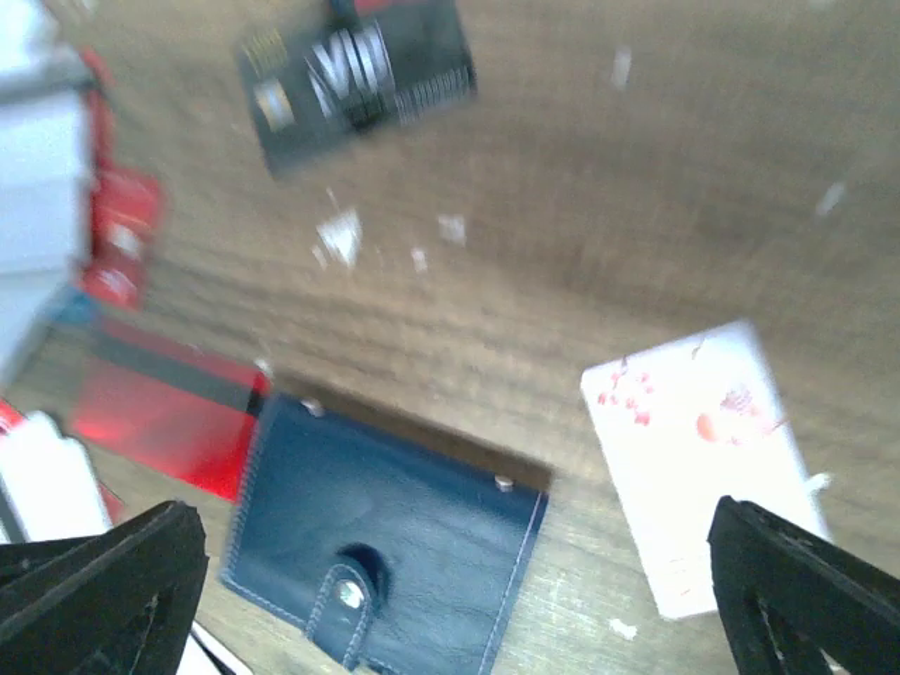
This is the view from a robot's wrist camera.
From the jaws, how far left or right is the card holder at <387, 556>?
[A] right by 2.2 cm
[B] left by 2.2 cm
B
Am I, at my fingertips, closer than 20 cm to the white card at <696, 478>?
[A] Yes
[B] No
A
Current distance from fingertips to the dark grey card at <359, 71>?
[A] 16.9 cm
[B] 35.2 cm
A
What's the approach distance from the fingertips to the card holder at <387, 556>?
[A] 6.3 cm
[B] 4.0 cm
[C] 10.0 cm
A
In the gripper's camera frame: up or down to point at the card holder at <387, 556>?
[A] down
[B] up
A
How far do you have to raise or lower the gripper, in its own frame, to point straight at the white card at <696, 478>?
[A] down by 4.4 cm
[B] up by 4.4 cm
A
